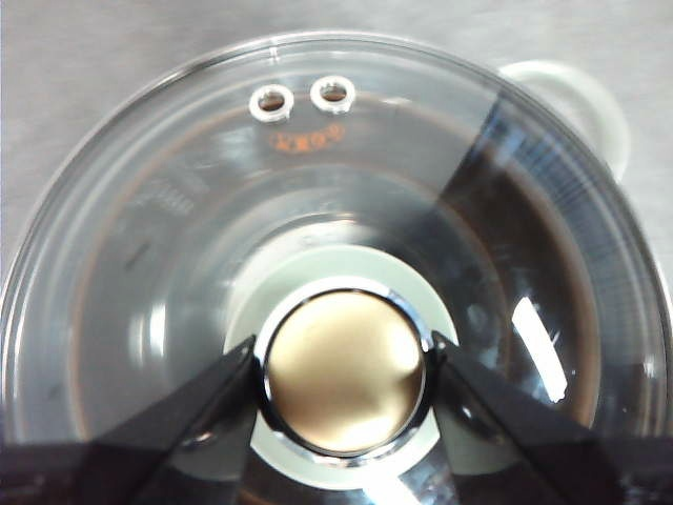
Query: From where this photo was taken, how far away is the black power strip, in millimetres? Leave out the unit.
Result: can't see any black power strip
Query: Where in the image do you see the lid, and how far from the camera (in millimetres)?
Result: x=190, y=210, 175 millimeters
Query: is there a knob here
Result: yes
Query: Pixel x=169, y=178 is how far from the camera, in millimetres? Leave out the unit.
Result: 170
